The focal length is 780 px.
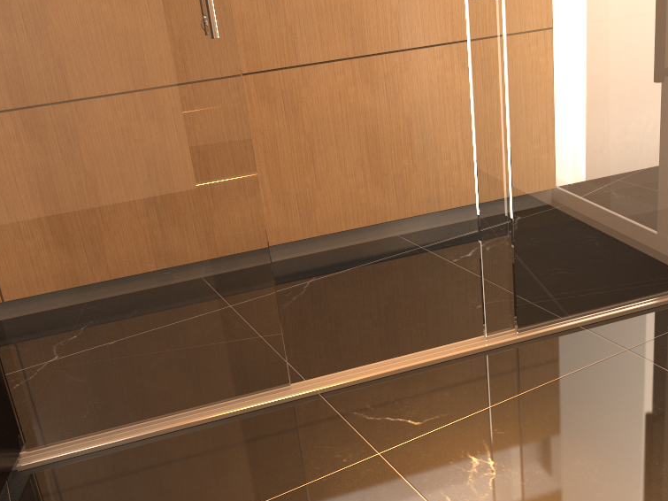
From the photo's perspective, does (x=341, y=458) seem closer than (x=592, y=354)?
Yes

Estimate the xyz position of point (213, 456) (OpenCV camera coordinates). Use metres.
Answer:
(-0.37, 0.63, 2.43)

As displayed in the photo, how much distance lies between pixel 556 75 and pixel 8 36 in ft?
5.49

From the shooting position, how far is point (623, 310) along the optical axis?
295 cm

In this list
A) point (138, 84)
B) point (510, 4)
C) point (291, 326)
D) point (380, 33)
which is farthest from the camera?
point (380, 33)

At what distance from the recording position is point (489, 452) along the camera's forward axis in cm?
228

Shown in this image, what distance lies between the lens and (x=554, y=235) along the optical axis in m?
2.77

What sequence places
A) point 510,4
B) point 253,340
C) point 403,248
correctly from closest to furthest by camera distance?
point 510,4 → point 253,340 → point 403,248

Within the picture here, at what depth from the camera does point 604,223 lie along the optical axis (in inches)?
111

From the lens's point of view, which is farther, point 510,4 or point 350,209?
point 350,209

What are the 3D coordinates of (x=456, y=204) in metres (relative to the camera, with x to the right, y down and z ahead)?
(0.63, -0.24, 4.03)

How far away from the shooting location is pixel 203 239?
2.46 metres

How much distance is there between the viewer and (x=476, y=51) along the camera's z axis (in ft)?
8.22

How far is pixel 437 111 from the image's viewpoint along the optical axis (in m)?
3.84

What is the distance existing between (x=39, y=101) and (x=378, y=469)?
1.41 metres

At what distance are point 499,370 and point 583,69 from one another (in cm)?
106

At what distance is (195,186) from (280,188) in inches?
53.6

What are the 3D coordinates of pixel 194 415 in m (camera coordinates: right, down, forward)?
(-0.47, 0.55, 2.63)

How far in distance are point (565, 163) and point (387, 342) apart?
3.06 feet

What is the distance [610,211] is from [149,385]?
1.71 meters

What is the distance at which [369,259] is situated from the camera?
3.79 metres

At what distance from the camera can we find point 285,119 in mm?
3646

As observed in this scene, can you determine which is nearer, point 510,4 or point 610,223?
point 510,4
